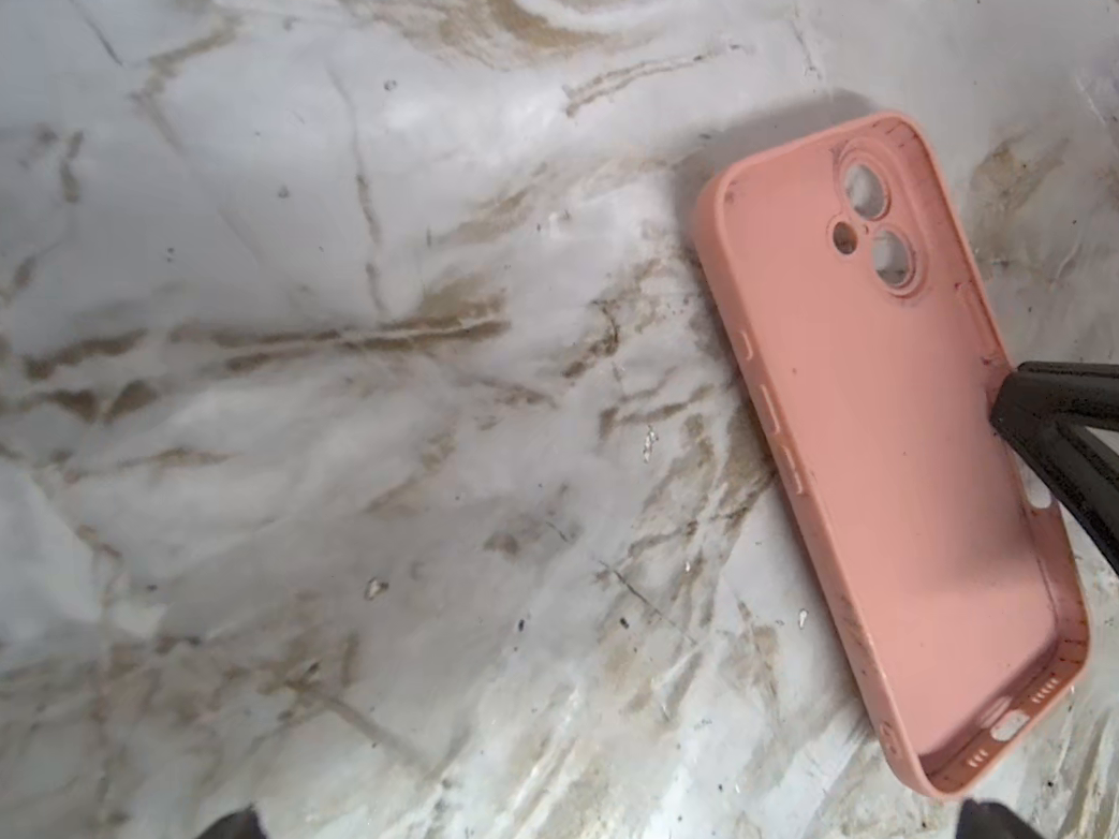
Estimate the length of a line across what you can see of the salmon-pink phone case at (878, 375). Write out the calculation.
Real size ~ 16.1 cm
Endpoints: (794, 144), (1012, 739)
Size in the image = sqrt((1012 - 794)**2 + (739 - 144)**2) = 634 px
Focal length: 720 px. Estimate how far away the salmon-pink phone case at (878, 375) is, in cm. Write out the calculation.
Distance from the camera = focal length * real size / size in the image = 720 * 16.1 / 634 = 18.3 cm
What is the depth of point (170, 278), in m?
0.121
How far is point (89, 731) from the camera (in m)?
0.113
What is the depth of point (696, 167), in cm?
17.1
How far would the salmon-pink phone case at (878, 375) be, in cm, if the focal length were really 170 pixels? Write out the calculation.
Distance from the camera = focal length * real size / size in the image = 170 * 16.1 / 634 = 4.3 cm
